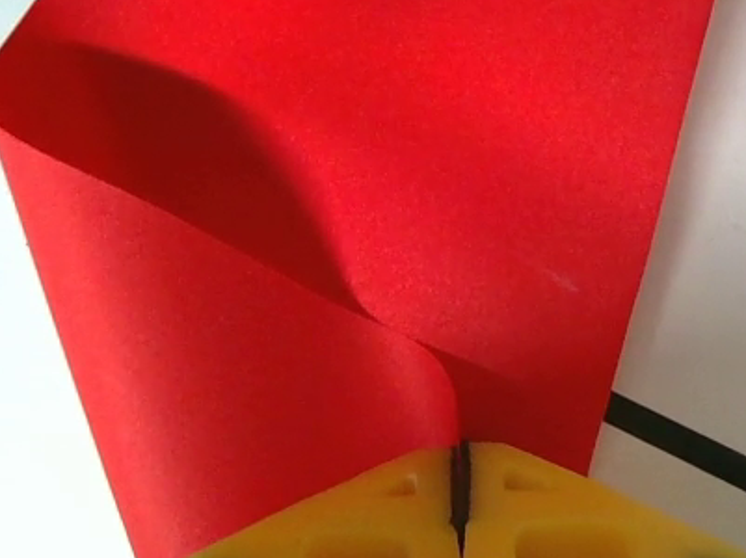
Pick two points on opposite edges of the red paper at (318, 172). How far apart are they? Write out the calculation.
Physical size ~ 9.8 cm
Endpoints: (31, 249), (691, 74)
Size in pixels = sqrt((691 - 31)**2 + (249 - 74)**2) = 683 px
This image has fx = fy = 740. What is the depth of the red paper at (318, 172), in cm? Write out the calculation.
Depth = focal length * physical size / size in pixels = 740 * 9.8 / 683 = 10.6 cm
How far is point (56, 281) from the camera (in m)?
0.11
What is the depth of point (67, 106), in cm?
11.0
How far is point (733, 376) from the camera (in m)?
0.09
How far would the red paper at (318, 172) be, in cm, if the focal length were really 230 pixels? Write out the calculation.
Depth = focal length * physical size / size in pixels = 230 * 9.8 / 683 = 3.3 cm
